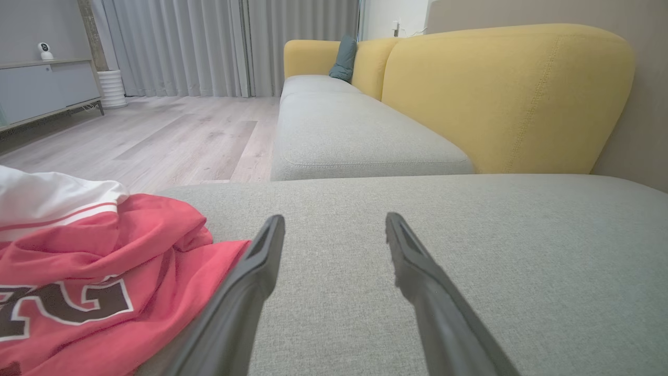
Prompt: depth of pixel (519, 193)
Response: Approx. 42.5 centimeters

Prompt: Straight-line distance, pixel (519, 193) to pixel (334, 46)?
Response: Approx. 255.0 centimeters

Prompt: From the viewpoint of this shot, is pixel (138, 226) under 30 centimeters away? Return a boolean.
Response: True

